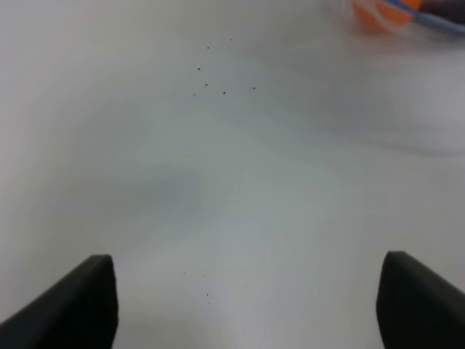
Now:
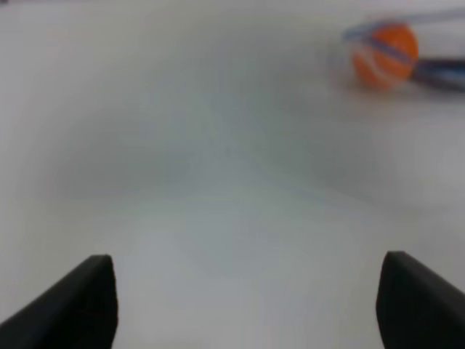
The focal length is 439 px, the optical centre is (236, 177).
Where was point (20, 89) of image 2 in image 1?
[3, 32]
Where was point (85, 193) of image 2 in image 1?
[69, 136]
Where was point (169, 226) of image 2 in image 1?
[161, 169]
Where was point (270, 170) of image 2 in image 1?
[270, 112]
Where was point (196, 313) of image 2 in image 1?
[189, 256]
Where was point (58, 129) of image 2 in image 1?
[42, 71]
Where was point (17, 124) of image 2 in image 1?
out of view
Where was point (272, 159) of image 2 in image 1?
[272, 101]
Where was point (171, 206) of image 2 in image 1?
[163, 148]
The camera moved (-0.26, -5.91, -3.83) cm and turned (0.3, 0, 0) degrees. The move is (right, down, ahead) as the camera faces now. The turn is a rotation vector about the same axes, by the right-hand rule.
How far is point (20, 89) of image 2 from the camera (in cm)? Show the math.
Match in image 1: (3, 32)
Lens distortion: small
With the camera's turn undone = (3, 32) rotated by (-0.3, 0, 0) degrees = (3, 35)
Shift in y = 35 − 89 = -54 px
Pixels from centre = 35 − 177 = -142 px
Depth = (focal length × move down − pixels from centre × move ahead) ÷ shift = (439 × (-5.91) − (-142) × (-3.83)) ÷ (-54) = (-2594.49 − 543.86) ÷ (-54) = -3138.35 ÷ (-54) = 58.1 cm
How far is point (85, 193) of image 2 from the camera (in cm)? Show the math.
Match in image 1: (69, 136)
Lens distortion: small
With the camera's turn undone = (69, 136) rotated by (-0.3, 0, 0) degrees = (69, 138)
Shift in y = 138 − 193 = -55 px
Pixels from centre = 138 − 177 = -39 px
Depth = (focal length × move down − pixels from centre × move ahead) ÷ shift = (439 × (-5.91) − (-39) × (-3.83)) ÷ (-55) = (-2594.49 − 149.37) ÷ (-55) = -2743.86 ÷ (-55) = 49.9 cm
